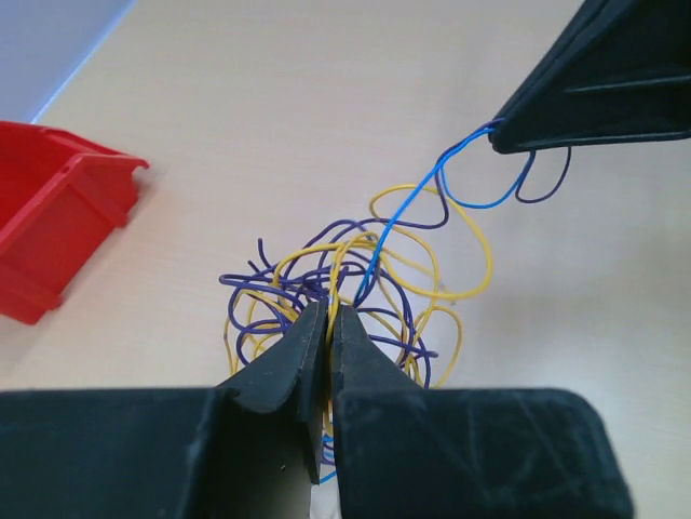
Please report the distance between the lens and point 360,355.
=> 9.6 centimetres.
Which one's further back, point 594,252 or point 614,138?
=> Point 594,252.
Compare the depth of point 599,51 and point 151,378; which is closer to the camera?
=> Point 599,51.
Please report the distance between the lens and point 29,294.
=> 33.2 centimetres.
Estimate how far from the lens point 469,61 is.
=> 44.1 centimetres.
